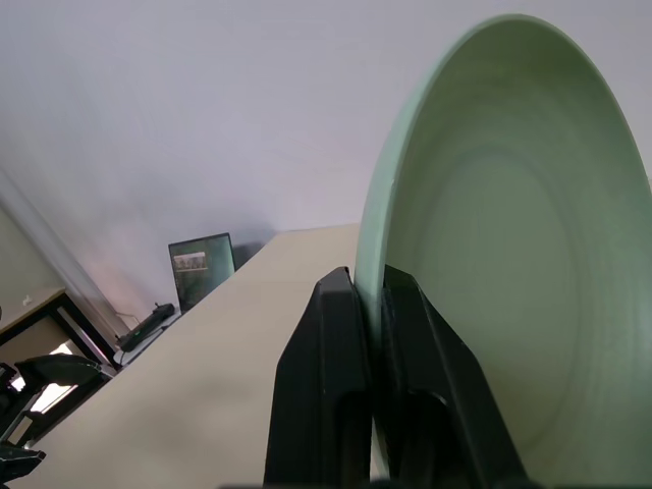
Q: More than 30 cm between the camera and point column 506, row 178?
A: no
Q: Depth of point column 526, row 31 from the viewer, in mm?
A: 122 mm
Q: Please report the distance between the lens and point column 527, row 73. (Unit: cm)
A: 14.1 cm
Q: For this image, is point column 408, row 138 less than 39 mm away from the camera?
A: no
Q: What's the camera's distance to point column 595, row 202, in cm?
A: 17.7 cm
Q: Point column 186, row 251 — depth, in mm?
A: 1094 mm
